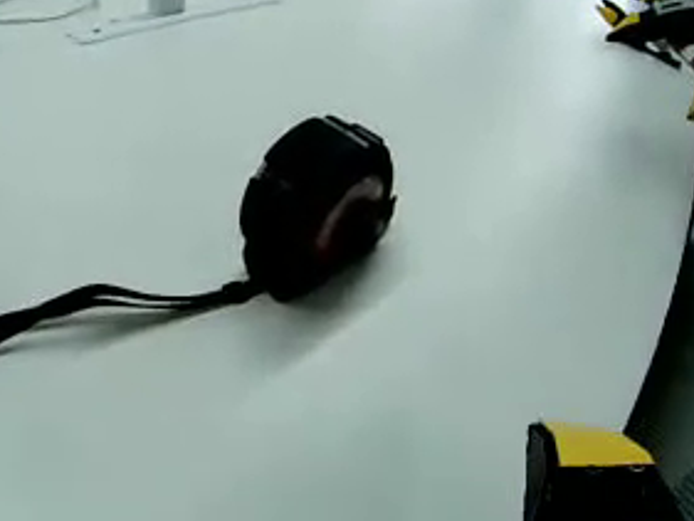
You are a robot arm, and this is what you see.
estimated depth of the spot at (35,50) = 44.3 cm
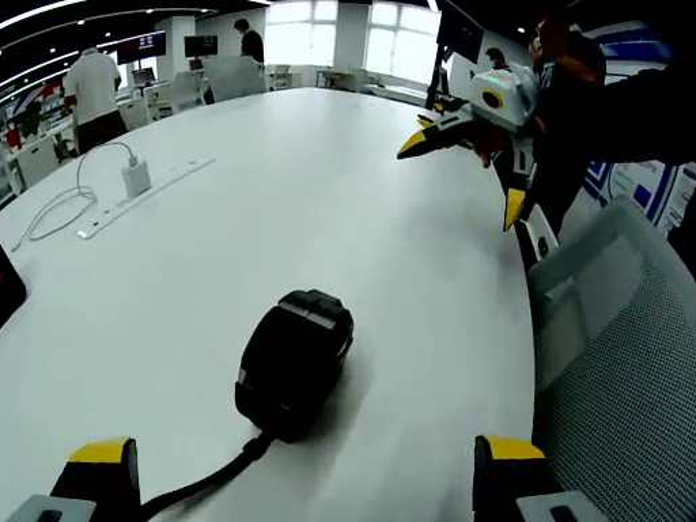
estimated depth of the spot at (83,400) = 14.0 cm
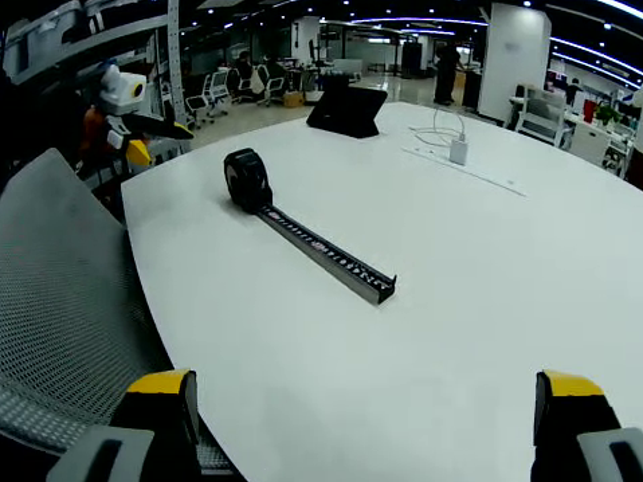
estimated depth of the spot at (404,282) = 29.0 cm
